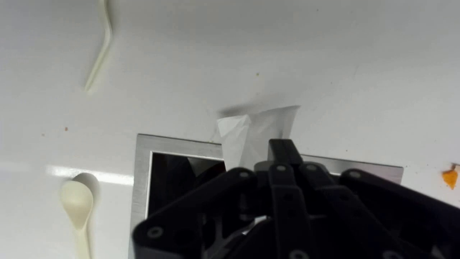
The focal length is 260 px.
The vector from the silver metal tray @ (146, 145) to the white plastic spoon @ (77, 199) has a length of four inches.
